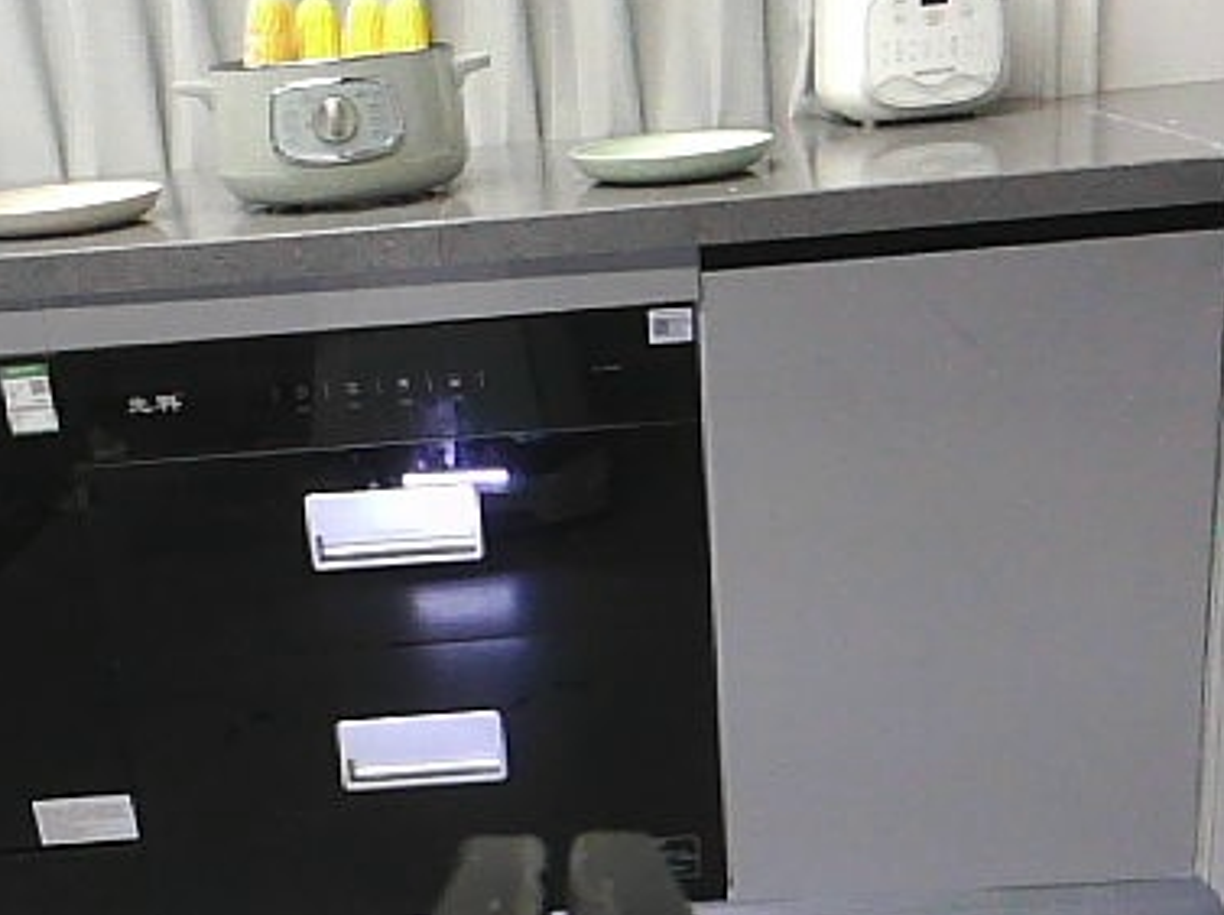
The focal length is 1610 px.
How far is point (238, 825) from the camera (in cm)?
163.7
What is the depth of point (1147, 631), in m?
1.54
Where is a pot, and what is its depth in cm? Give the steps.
Pixel: (349, 131)
Edges: (330, 63), (343, 202)
Span in pixels = √((343 − 330)² + (202 − 63)²) = 140 px
Real span ≈ 12.3 cm
Depth = focal length × real span ÷ span in pixels = 1610 × 12.3 ÷ 140 = 141.4 cm
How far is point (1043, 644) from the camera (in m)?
1.54
